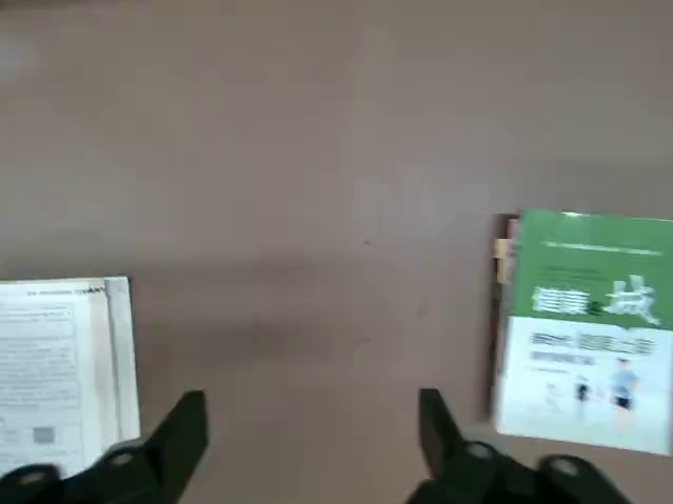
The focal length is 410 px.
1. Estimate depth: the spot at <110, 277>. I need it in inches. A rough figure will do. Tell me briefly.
Depth: 19in.
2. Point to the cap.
I'd need a view that shows the cap, and this one doesn't.
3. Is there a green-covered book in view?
Yep.
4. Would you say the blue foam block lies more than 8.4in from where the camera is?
I can't find the blue foam block in this picture.
